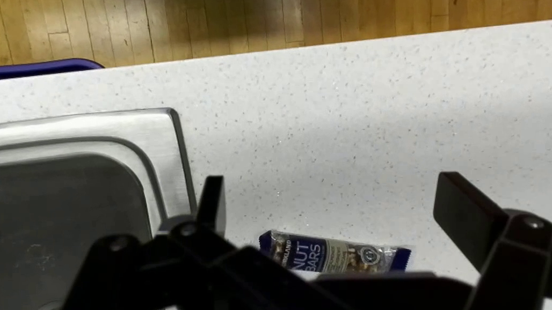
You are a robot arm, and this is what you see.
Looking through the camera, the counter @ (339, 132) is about 39.8 cm away.
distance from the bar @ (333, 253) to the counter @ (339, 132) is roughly 12.4 cm
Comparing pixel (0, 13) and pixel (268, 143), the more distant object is pixel (0, 13).
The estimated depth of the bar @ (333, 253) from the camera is 40.9 cm.
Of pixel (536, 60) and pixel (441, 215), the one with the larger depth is pixel (536, 60).
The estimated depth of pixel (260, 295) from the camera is 8.1 cm.
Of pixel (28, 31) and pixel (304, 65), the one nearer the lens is pixel (304, 65).
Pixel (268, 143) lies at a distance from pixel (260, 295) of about 31.2 cm.
